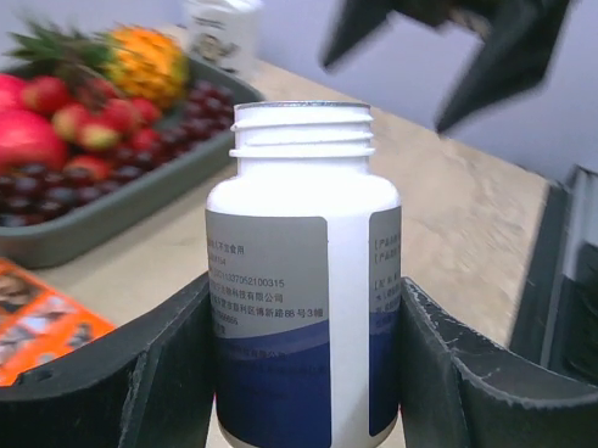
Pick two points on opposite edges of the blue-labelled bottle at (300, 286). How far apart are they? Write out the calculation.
Real span ~ 4.6 cm
Edge pixels: (210, 286), (400, 286)
Span in the image = 400 - 210 = 190 px
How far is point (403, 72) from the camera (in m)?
0.755
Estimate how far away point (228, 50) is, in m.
0.688
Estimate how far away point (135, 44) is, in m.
0.547
